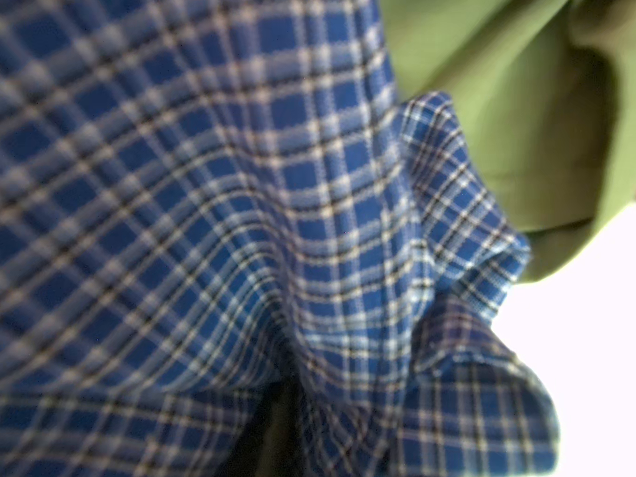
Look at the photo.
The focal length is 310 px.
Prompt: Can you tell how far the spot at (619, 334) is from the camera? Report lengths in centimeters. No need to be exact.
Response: The camera is 13 cm from the spot at (619, 334).

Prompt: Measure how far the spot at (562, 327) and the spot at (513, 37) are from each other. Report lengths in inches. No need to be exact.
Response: I'd say 4 in.

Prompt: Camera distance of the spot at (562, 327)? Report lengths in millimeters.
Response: The camera is 129 mm from the spot at (562, 327).

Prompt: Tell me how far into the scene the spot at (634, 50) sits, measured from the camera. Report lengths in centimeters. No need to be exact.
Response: Approximately 8 cm.

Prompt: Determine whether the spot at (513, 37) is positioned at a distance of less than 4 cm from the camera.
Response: no

